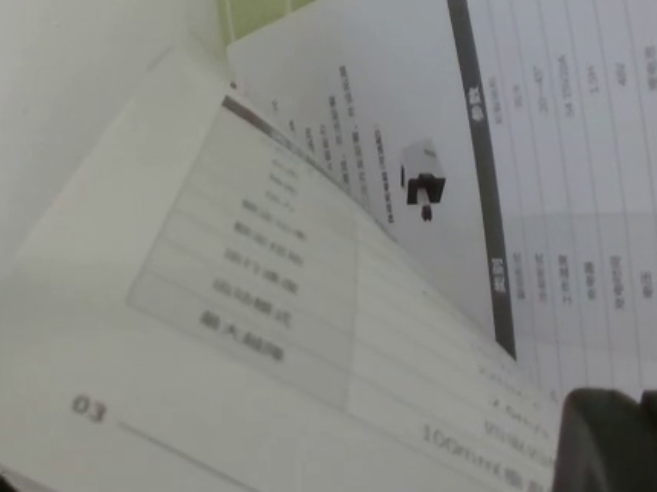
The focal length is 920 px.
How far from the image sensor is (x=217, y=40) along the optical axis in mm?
381

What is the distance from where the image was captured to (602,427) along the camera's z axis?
98 millimetres

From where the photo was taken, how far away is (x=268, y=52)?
1.226ft

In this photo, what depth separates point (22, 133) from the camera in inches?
13.28

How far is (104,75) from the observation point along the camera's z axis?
13.91 inches

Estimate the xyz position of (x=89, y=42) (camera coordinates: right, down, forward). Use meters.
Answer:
(-0.092, -0.078, 0.349)

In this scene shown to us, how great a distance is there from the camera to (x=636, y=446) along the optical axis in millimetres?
91

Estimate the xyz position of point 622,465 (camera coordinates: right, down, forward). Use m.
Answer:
(0.026, 0.020, 0.086)

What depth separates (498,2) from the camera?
0.26 m

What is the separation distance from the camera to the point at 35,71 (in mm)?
338

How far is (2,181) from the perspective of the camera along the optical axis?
1.099 feet
